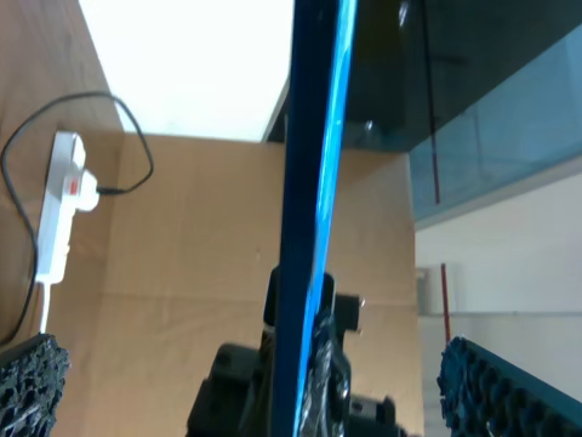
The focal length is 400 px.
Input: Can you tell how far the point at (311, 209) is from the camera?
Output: Its depth is about 8.0 centimetres.
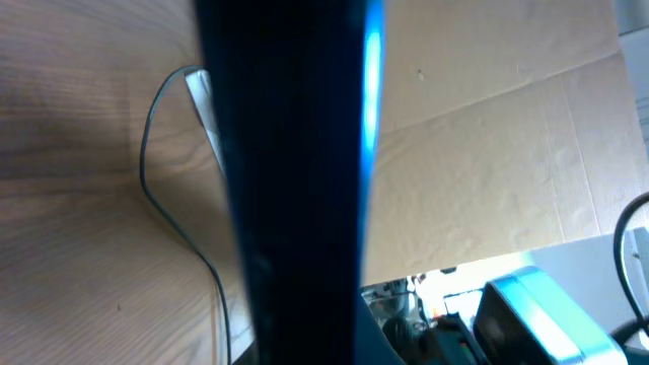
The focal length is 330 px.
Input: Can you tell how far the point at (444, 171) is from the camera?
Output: Its depth is about 85.7 centimetres.
